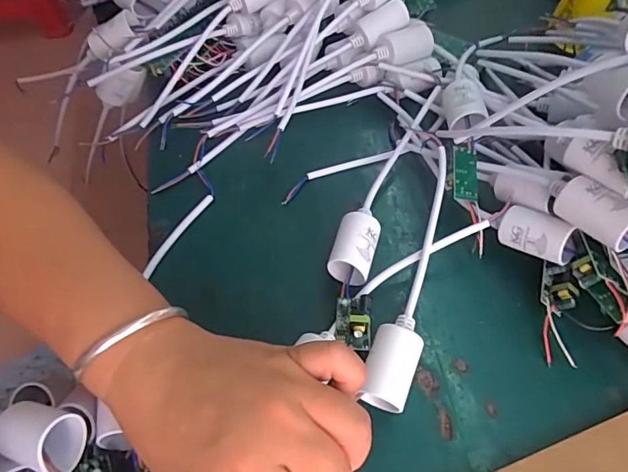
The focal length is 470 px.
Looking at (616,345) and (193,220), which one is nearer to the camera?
(616,345)

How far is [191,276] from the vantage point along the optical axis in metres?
0.334

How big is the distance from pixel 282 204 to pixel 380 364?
0.150 metres

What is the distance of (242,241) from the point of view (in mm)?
349

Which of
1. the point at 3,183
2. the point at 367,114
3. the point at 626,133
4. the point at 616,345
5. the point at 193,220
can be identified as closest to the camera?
the point at 626,133

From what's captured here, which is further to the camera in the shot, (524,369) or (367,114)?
(367,114)

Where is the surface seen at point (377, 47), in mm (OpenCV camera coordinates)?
(55, -162, 407)

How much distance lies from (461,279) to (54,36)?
7.783 feet

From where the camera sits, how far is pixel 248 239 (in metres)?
0.349

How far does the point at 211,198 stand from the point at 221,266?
5.7 centimetres

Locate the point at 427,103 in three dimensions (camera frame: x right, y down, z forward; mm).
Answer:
(93, -108, 387)

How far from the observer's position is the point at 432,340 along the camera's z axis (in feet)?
0.994

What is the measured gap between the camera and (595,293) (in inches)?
11.37

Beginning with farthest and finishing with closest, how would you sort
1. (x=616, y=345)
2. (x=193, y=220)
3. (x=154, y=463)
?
(x=193, y=220)
(x=616, y=345)
(x=154, y=463)

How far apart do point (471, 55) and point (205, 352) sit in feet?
1.139

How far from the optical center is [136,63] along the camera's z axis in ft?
1.380

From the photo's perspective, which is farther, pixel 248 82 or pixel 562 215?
pixel 248 82

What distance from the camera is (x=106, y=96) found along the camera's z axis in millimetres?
430

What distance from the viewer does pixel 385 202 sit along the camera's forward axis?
366 millimetres

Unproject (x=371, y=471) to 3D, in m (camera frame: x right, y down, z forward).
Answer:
(0.031, 0.129, 0.260)

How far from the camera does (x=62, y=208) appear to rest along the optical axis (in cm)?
27.4

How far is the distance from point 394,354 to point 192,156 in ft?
0.752

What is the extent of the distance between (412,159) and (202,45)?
0.224 metres
